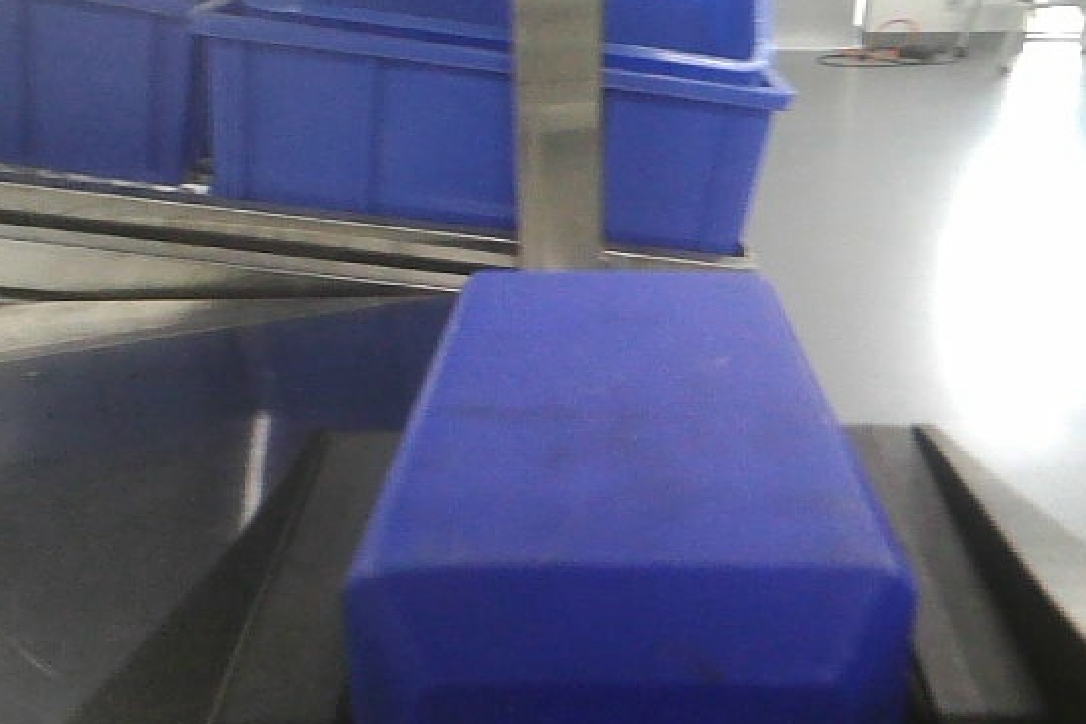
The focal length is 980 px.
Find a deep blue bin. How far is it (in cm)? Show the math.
Location: (628, 537)
Opposite edges: (378, 504), (877, 504)
Apparent span = 877 - 378 = 499 px
Actual span ≈ 3.9 cm
Distance = focal length * actual span / apparent span = 980 * 3.9 / 499 = 7.7 cm
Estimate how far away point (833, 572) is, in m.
0.069
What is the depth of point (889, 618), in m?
0.070
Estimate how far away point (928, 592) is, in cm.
8.4
